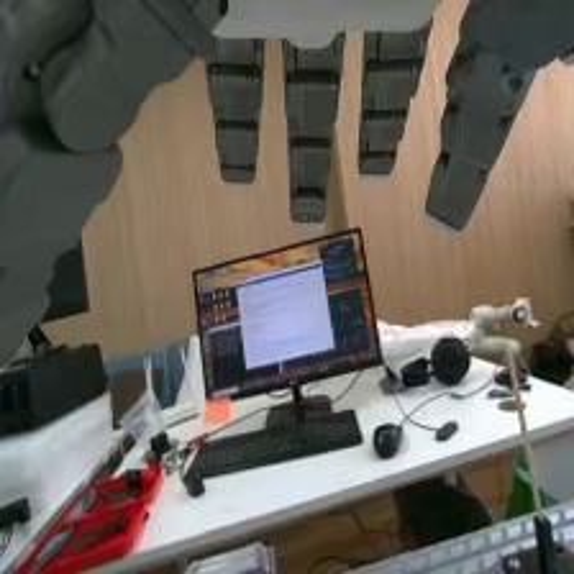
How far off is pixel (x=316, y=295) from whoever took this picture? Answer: Estimated at 107.0 centimeters.
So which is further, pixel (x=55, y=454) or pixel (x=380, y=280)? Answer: The more distant is pixel (x=380, y=280).
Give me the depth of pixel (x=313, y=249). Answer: That's 108.6 centimeters.
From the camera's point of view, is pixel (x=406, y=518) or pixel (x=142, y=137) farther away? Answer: Pixel (x=142, y=137) is more distant.
